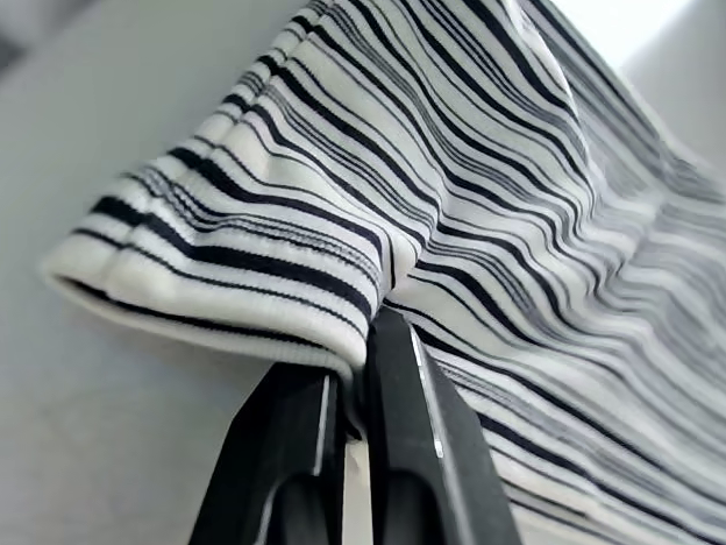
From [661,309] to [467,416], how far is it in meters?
0.141

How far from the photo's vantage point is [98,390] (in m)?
0.075

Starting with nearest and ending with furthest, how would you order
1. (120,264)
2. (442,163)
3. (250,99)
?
1. (120,264)
2. (250,99)
3. (442,163)

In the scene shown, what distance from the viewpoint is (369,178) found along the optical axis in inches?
4.01

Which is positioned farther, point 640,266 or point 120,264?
point 640,266

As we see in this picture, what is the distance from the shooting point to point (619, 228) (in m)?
0.152

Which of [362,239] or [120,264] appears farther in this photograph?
[362,239]

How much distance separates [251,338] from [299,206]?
33 mm

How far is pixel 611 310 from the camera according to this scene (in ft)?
0.459

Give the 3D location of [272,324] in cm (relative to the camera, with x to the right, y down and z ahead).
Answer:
(-1.6, 0.9, 6.3)

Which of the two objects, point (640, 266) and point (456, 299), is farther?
point (640, 266)

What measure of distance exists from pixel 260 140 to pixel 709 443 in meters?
0.206

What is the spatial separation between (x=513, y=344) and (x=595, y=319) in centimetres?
4.2

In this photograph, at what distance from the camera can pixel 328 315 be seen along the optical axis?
0.214ft

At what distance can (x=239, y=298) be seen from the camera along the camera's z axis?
0.210 ft

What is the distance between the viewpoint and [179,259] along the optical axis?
6.5 centimetres

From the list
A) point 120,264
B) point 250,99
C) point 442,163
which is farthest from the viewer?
point 442,163

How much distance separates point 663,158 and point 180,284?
21.5 cm

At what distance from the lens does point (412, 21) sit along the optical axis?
114 mm

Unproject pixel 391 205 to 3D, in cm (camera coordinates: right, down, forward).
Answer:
(0.8, -1.9, 10.5)

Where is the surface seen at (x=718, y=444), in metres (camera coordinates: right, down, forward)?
(0.150, 0.072, 0.143)

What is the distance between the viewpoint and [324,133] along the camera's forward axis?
0.319 feet
